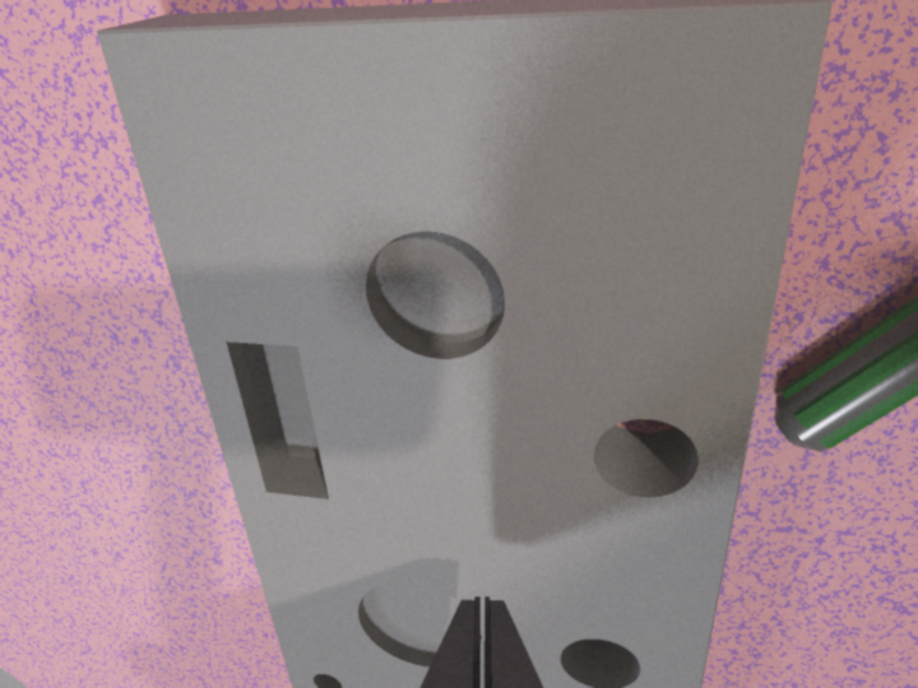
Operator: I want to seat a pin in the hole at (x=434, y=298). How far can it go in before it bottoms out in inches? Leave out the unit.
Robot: 0.2
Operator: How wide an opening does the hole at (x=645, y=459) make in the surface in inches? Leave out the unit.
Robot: 0.7
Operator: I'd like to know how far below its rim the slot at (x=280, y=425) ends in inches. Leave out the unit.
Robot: 0.5
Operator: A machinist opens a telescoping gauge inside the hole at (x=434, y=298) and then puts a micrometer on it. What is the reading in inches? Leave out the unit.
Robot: 1.0
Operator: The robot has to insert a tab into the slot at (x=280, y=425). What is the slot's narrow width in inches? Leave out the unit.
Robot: 0.6
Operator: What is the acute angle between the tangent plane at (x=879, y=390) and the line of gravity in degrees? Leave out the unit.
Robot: 81
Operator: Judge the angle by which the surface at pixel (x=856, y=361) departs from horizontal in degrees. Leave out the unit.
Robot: 68
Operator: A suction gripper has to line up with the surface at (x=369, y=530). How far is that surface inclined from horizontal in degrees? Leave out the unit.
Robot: 0
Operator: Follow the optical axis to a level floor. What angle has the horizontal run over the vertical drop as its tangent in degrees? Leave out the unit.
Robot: 34
